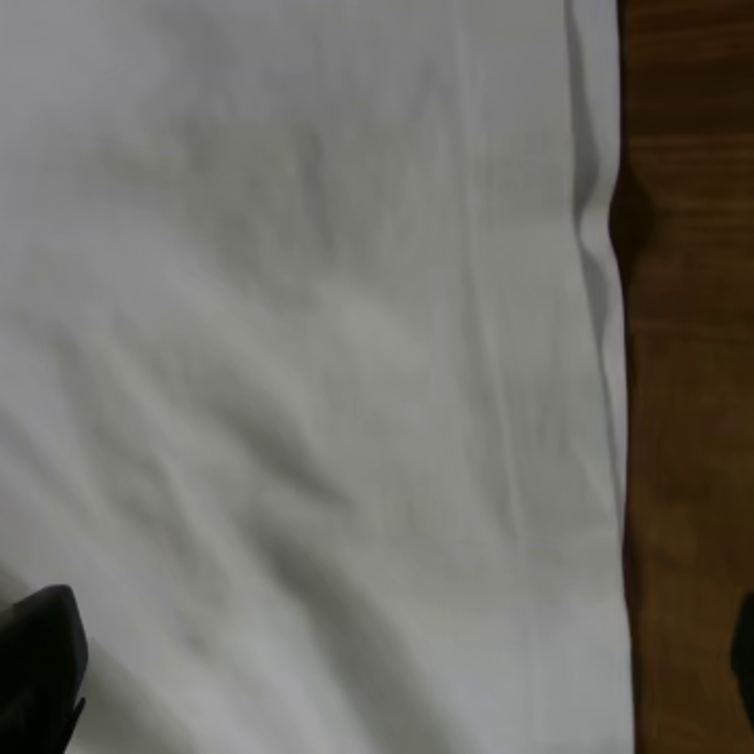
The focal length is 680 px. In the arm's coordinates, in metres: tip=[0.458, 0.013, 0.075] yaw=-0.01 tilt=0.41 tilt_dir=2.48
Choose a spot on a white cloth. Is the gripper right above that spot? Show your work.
White cloth: pixel (189, 292)
Where the gripper would land: (530, 457)
Error right in the image ≈ -0.102 m
Error up in the image ≈ 0.039 m
Image right, in the arm's axes = (cos(yaw), sin(yaw)) = (cos(-0.01), sin(-0.01)) = (1.000, -0.010)
Image up, in the arm's axes = (-sin(yaw), cos(yaw)) = (0.010, 1.000)
Move = error right × image right + error up × image up = -0.102 × (1.000, -0.010) + 0.039 × (0.010, 1.000) = (-0.102, 0.040) m
Target = tip + move = (0.458, 0.013) + (-0.102, 0.040) = (0.356, 0.053) m
Length of the move = √((-0.102)² + 0.040²) = 0.110 m
Lined up (within 0.02 m)? 0.110 ≥ 0.02, so no
